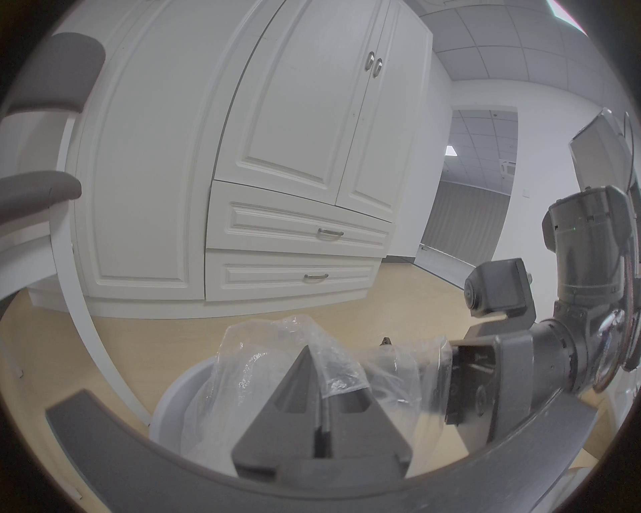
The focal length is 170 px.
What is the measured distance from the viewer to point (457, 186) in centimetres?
470.1

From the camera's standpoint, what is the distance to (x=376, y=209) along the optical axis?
726 mm

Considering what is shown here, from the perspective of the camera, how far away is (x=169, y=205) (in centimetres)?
33.8

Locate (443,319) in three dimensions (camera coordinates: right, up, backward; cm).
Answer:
(77.3, -39.5, -91.0)

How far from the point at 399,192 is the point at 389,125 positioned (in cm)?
31.0

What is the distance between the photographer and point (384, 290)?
1140 mm

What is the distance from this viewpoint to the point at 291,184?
0.49 m

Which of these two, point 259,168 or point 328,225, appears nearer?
point 259,168

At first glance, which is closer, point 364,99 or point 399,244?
point 364,99

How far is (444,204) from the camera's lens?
5019 mm

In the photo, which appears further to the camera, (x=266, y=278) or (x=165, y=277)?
(x=266, y=278)

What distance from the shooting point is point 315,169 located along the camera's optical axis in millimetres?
513

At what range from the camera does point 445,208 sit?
5.02m

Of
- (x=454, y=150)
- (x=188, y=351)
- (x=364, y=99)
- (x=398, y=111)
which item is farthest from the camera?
(x=454, y=150)

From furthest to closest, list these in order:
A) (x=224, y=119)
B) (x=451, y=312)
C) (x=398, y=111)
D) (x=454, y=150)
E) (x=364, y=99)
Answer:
(x=454, y=150), (x=451, y=312), (x=398, y=111), (x=364, y=99), (x=224, y=119)

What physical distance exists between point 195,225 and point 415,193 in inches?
81.35

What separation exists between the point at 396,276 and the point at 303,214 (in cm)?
126.4

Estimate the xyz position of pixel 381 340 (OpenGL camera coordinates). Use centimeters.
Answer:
(24.9, -34.2, -64.7)

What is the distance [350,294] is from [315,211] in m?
0.49

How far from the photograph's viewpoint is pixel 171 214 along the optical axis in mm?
348

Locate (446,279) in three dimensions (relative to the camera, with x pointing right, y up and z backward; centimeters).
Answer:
(163.6, -29.0, -193.0)

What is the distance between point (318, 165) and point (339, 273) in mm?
439

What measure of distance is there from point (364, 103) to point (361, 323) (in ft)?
2.91
